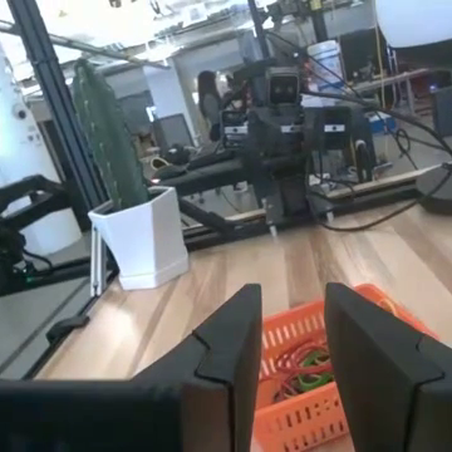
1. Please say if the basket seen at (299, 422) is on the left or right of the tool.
right
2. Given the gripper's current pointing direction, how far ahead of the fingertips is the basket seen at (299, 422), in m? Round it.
around 0.11 meters
